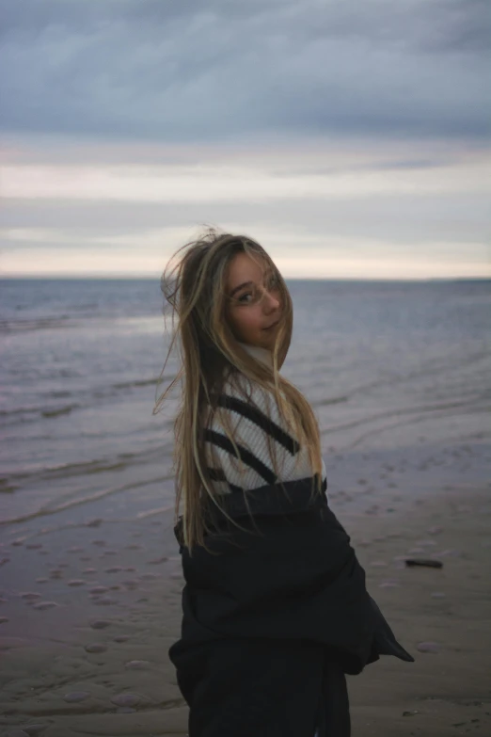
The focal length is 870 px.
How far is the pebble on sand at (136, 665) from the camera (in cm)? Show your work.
Endpoints: (125, 665), (150, 665)
True size ≈ 12.5 cm
Apparent size = 150 - 125 = 25 px
Depth = focal length · true size / apparent size = 870 · 12.5 / 25 = 435.0 cm
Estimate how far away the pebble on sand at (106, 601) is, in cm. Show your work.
Endpoints: (93, 599), (117, 600)
True size ≈ 14.5 cm
Apparent size = √((117 - 93)² + (600 - 599)²) = 24 px
Depth = focal length · true size / apparent size = 870 · 14.5 / 24 = 525.6 cm
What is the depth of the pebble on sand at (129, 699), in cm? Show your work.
Endpoints: (112, 698), (147, 701)
True size ≈ 16.3 cm
Apparent size = √((147 - 112)² + (701 - 698)²) = 35 px
Depth = focal length · true size / apparent size = 870 · 16.3 / 35 = 405.2 cm
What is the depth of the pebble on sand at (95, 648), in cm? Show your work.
Endpoints: (84, 649), (106, 647)
True size ≈ 12.0 cm
Apparent size = √((106 - 84)² + (649 - 647)²) = 22 px
Depth = focal length · true size / apparent size = 870 · 12.0 / 22 = 474.5 cm
